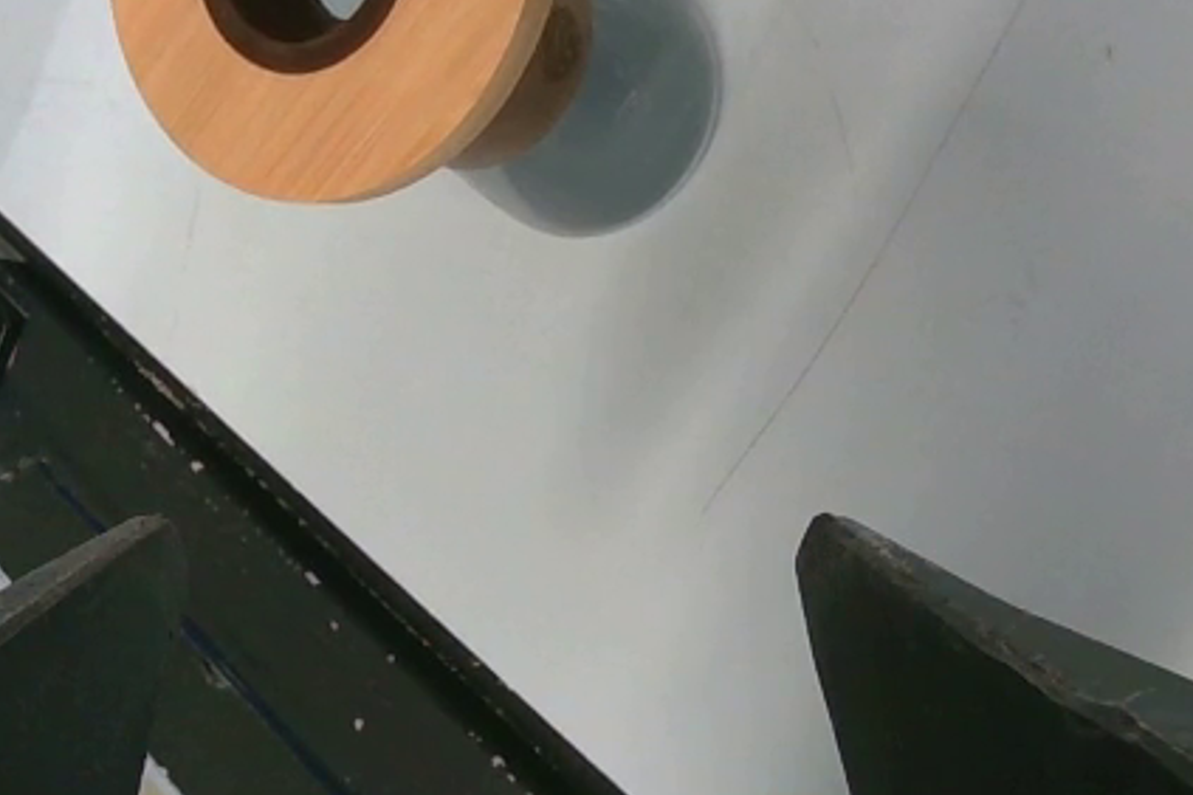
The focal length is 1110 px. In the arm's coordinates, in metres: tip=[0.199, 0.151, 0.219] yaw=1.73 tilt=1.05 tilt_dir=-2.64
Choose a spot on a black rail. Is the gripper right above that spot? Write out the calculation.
Black rail: pixel (291, 576)
Spot straight below the gripper: (859, 506)
Gap right in the picture ≈ -0.222 m
Gap up in the picture ≈ -0.028 m
Picture right, in the arm's axes = (cos(yaw), sin(yaw)) = (cos(1.73), sin(1.73)) = (-0.159, 0.987)
Picture up, in the arm's axes = (-sin(yaw), cos(yaw)) = (-0.987, -0.159)
Move = gap right · picture right + gap up · picture up = -0.222 · (-0.159, 0.987) + (-0.028) · (-0.987, -0.159) = (0.063, -0.215) m
New position = tip + move = (0.199, 0.151) + (0.063, -0.215) = (0.262, -0.064) m
Length of the move = √(0.063² + (-0.215)²) = 0.224 m
Lined up (within 0.02 m)? 0.224 ≥ 0.02, so no
